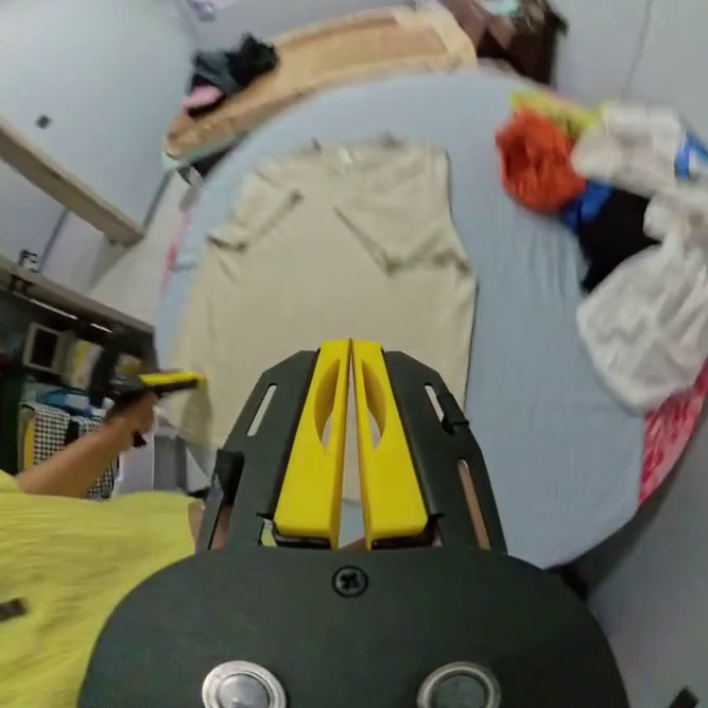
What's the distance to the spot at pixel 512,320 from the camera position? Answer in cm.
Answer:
54.6 cm
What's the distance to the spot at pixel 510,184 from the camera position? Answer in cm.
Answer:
60.6 cm
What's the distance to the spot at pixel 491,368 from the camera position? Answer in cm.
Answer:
53.3 cm
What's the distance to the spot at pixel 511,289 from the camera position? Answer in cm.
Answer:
56.2 cm
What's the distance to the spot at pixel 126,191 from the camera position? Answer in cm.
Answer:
211.4 cm
